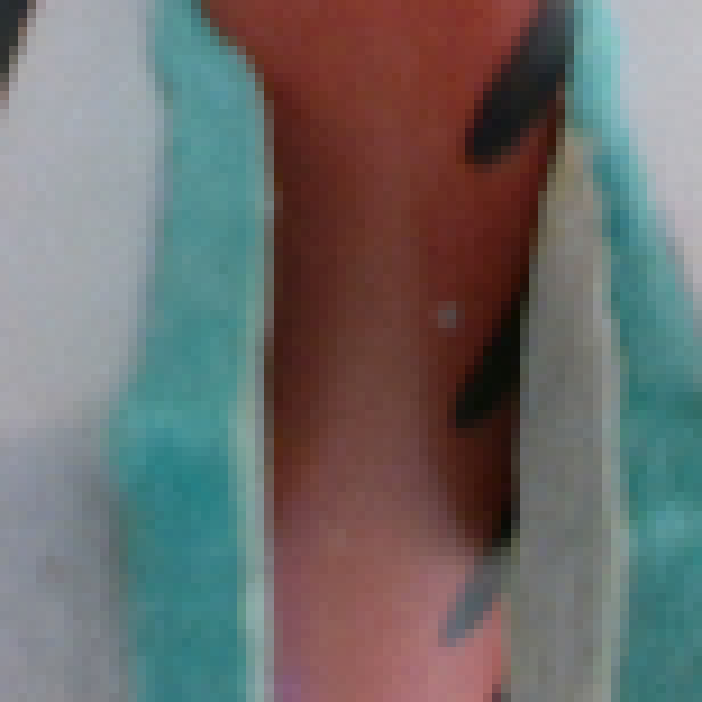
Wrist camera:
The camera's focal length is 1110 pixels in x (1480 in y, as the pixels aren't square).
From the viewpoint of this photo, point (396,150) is 71 mm away.
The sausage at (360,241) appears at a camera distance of 74 mm.
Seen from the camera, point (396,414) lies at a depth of 80 mm.
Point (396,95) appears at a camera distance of 70 mm.
